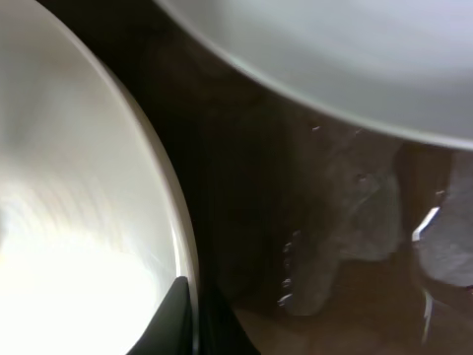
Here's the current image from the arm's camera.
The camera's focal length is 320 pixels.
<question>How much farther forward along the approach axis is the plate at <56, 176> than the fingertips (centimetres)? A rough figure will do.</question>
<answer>The plate at <56, 176> lies ahead of the gripper tips, along the gripper axis, by 3 cm.</answer>
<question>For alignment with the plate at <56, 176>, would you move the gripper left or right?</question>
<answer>To line up with the plate at <56, 176>, the gripper must shift left.</answer>
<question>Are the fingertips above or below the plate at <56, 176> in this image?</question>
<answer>The fingertips appear below the plate at <56, 176> in the image.</answer>
